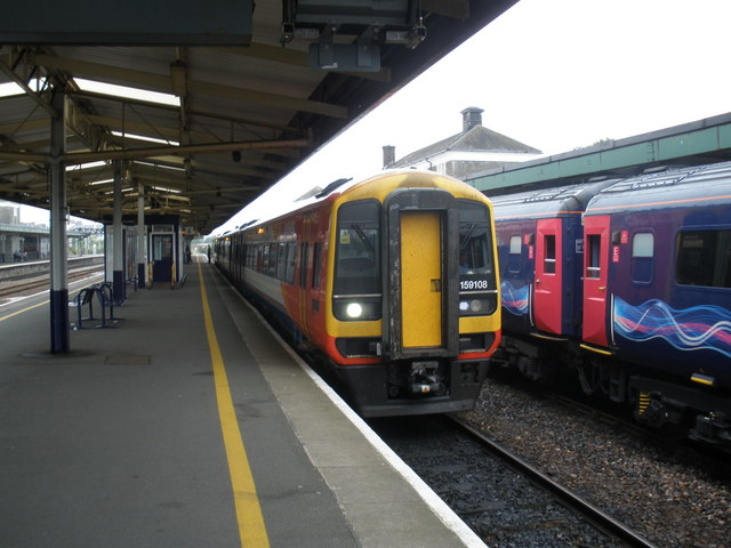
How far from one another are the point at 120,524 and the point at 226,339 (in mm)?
7984

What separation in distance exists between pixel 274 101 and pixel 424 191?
3.76 meters

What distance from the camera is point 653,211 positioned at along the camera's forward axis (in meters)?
7.48

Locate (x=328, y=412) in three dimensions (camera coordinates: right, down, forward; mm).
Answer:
(-378, 1413, 6672)

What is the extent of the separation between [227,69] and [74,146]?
8.83 m

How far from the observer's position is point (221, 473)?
485 cm

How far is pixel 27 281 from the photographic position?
119 ft

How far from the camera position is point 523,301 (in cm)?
1048

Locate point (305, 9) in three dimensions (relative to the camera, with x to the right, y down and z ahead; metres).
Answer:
(-0.47, -2.09, 5.18)

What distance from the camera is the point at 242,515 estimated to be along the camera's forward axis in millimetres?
4074

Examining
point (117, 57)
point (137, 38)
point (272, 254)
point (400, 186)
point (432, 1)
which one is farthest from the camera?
point (272, 254)

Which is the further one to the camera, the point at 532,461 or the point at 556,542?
the point at 532,461

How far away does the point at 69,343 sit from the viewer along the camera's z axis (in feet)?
34.3

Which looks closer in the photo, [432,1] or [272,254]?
[432,1]

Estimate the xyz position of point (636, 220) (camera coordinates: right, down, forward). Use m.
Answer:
(3.22, -0.63, 7.78)

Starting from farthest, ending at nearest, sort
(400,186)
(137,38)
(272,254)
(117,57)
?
(272,254)
(117,57)
(400,186)
(137,38)

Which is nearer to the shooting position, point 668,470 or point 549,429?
point 668,470

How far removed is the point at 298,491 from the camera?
4.51 m

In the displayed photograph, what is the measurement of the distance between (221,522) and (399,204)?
422 centimetres

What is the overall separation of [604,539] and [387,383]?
293 cm

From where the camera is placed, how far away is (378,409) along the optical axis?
24.1 ft

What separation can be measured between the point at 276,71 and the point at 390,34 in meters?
3.81

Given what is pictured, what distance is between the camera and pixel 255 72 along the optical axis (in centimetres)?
898
